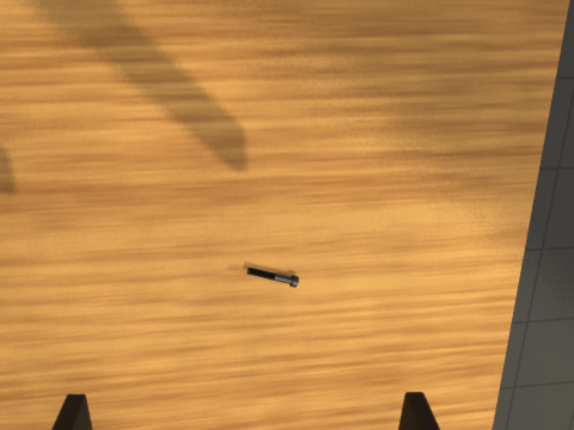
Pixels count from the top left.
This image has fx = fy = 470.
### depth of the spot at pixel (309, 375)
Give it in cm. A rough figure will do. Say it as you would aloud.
Twenty centimetres.

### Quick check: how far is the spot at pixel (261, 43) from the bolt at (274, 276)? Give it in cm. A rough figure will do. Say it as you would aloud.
Nine centimetres.

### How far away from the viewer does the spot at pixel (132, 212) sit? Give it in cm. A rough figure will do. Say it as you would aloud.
Seventeen centimetres.

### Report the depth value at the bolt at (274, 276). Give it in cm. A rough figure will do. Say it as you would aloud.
Eighteen centimetres.

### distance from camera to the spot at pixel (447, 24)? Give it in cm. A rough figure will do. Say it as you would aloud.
Seventeen centimetres.

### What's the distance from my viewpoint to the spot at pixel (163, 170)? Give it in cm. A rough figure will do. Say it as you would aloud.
Sixteen centimetres.

